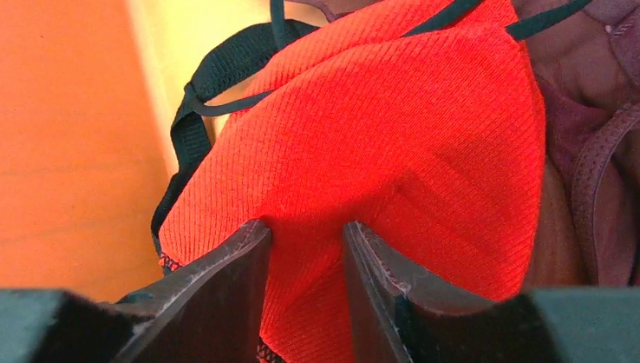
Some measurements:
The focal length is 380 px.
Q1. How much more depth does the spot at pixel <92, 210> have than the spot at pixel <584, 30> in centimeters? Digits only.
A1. 3.3

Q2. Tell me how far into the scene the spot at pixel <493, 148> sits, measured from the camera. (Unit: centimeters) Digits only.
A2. 13.0

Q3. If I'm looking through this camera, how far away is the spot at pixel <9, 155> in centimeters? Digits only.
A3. 14.8

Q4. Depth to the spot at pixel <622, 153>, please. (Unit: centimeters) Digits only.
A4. 13.3

